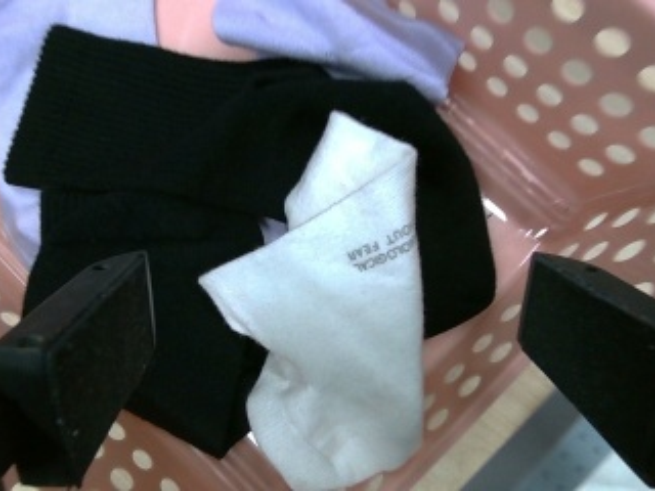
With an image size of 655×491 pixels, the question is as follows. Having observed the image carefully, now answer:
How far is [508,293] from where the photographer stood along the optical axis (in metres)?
0.177

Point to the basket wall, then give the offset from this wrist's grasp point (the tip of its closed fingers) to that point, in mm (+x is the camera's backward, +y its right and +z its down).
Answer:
[625,113], offset (-25, 87, -46)

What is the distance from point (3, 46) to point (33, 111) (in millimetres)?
34

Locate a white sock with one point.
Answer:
[340, 316]

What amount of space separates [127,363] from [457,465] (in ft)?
0.288

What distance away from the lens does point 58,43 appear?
0.180 meters

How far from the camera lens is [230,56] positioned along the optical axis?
19.2 cm

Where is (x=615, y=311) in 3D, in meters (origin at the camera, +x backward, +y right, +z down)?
(-0.074, 0.046, 0.011)

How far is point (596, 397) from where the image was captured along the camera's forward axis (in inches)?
3.10

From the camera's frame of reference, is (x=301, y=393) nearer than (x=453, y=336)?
Yes

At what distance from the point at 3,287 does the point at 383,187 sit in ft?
0.529

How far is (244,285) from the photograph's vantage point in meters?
0.135

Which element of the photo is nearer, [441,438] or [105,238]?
[441,438]

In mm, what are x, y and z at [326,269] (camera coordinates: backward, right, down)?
(-133, -1, 7)

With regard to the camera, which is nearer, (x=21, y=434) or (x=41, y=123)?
(x=21, y=434)

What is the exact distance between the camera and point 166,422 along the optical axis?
0.164 meters

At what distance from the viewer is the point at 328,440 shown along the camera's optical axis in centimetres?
13.4

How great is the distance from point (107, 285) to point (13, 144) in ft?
0.482

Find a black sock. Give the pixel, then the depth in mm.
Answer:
(162,172), 158 mm

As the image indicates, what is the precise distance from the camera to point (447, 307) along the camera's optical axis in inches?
6.82
